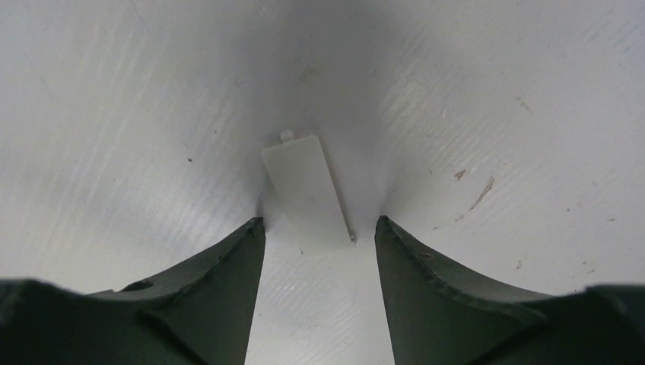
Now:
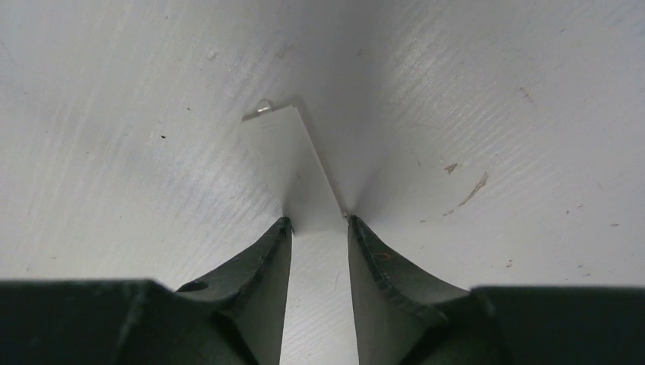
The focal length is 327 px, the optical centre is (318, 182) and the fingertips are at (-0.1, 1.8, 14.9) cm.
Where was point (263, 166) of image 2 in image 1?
[282, 190]
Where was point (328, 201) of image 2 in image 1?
[338, 224]
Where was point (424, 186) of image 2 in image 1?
[435, 194]
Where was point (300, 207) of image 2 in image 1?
[313, 229]
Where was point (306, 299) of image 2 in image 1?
[324, 318]
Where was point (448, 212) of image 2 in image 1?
[459, 217]
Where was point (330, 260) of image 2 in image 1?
[347, 275]
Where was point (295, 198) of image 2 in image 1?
[310, 221]
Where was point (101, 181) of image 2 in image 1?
[125, 207]
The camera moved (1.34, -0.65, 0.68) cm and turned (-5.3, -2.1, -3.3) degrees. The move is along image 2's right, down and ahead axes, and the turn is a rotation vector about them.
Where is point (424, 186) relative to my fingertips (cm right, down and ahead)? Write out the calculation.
Match in image 1: (435, 194)
Lens distortion: small
Without the rotation = (435, 194) rotated by (5.3, 2.1, 3.3) degrees = (449, 171)
Parallax in x = 449 - 424 = 25 px
Pixels from centre = 449 - 318 = 131 px
Depth = (focal length * move right - pixels from centre * move ahead) / parallax = (327 * 1.34 - 131 * 0.68) / 25 = (438.18 - 89.08) / 25 = 349.1 / 25 = 14.0 cm
Right of the camera = (x - centre x) * depth / focal length = (424 - 318) * 14.0 / 327 = 4.5 cm
Down from the camera = (y - centre y) * depth / focal length = (186 - 182) * 14.0 / 327 = 0.2 cm
From the fingertips = (right, down, depth) - fingertips = (4.5, 0.2, 14.0) - (-0.1, 1.8, 14.9) = (4.6, -1.6, -0.9) cm
Between the fingers? maybe
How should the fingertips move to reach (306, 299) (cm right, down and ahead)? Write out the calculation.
Match in image 1: (324, 318)
Lens distortion: small
Without the rotation = (324, 318) rotated by (5.3, 2.1, 3.3) degrees = (329, 284)
Parallax in x = 329 - 306 = 23 px
Pixels from centre = 329 - 318 = 11 px
Depth = (focal length * move right - pixels from centre * move ahead) / parallax = (327 * 1.34 - 11 * 0.68) / 23 = (438.18 - 7.48) / 23 = 430.7 / 23 = 18.7 cm
Right of the camera = (x - centre x) * depth / focal length = (306 - 318) * 18.7 / 327 = -0.7 cm
Down from the camera = (y - centre y) * depth / focal length = (299 - 182) * 18.7 / 327 = 6.7 cm
From the fingertips = (right, down, depth) - fingertips = (-0.7, 6.7, 18.7) - (-0.1, 1.8, 14.9) = (-0.6, 4.9, 3.8) cm
Between the fingers? no
